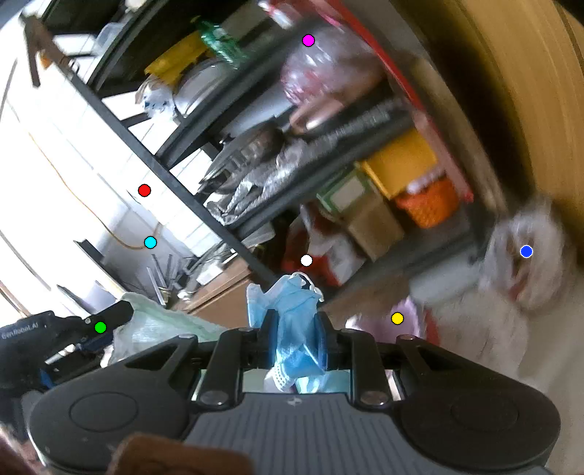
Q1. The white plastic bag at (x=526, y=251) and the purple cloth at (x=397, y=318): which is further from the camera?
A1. the white plastic bag

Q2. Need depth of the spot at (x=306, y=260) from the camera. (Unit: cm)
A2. 71.8 cm

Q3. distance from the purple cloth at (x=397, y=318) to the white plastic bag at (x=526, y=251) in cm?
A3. 38.7 cm

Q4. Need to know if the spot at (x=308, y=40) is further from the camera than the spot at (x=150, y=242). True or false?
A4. false

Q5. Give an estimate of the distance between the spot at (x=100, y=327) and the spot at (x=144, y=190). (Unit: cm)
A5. 94.4 cm

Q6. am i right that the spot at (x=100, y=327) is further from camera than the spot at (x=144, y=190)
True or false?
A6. false

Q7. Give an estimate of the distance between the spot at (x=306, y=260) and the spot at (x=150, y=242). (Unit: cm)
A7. 82.0 cm

